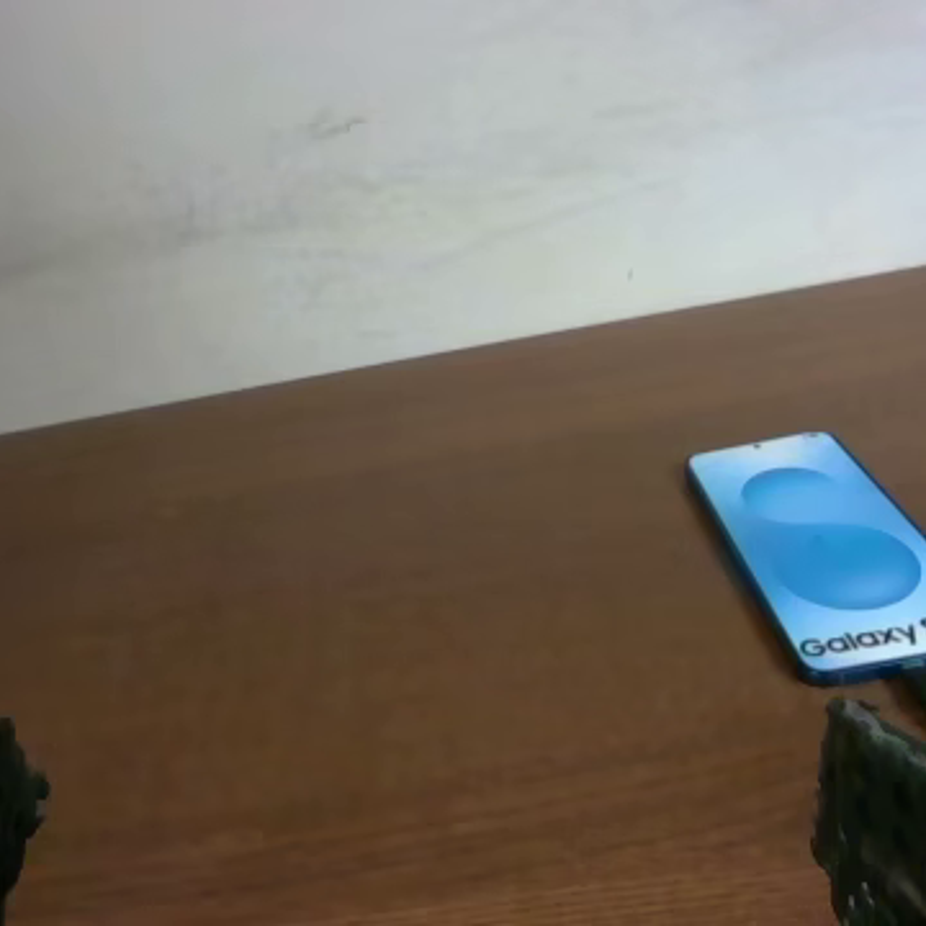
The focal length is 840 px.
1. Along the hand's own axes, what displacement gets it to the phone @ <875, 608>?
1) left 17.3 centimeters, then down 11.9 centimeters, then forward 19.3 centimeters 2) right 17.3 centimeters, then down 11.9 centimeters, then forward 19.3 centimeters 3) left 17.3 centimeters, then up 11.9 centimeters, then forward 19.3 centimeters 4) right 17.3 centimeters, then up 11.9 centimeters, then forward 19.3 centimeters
2
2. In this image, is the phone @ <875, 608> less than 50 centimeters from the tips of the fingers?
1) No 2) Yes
2
